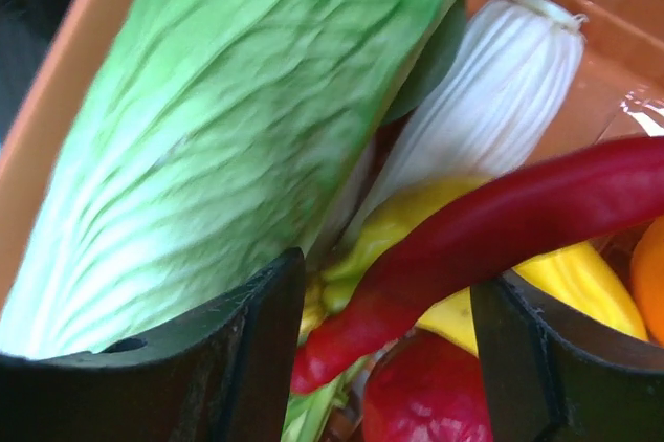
Question: Would the hand remain short of the long cabbage following a 5 centimeters forward move along its axis? True or false?
Answer: false

Question: Is the yellow pepper seen at (570, 271) to the gripper's left or to its right?
Answer: right

Question: How far left/right must the TCP travel to sit in line with the long cabbage? Use centimetres.
Answer: left by 3.2

Question: how far ahead along the gripper direction is the yellow pepper seen at (570, 271)
Use centimetres. Digits only.
Answer: 0.9

